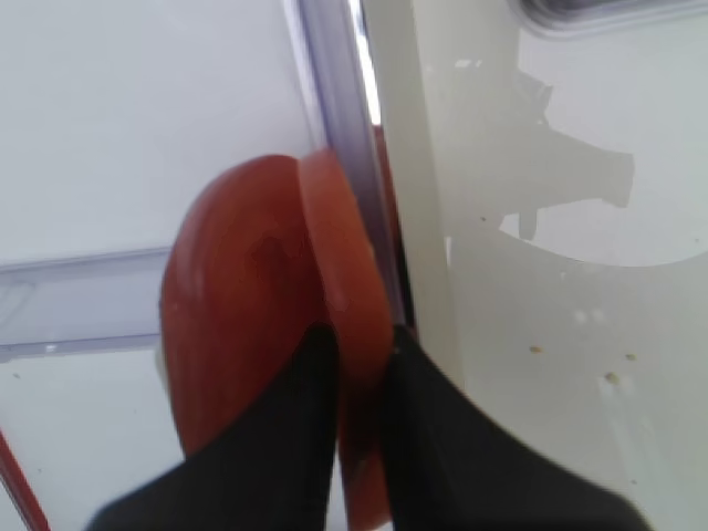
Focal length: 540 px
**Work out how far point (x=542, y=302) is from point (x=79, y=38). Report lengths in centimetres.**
14.9 cm

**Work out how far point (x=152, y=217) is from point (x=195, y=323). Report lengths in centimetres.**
8.1 cm

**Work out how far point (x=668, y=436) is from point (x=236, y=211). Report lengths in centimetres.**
14.7 cm

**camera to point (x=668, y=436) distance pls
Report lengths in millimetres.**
Close to 165 mm.

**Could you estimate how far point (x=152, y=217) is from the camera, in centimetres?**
I'd say 16.9 cm.

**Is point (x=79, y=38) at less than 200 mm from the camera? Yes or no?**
yes

